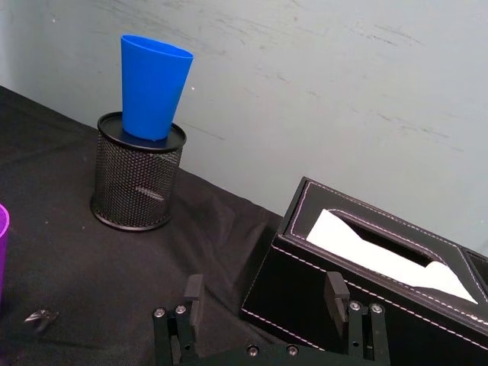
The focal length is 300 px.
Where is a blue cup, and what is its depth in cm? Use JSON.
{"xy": [155, 65], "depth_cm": 24.3}
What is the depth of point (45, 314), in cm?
21.2
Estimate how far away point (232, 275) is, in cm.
30.1
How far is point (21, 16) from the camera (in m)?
0.78
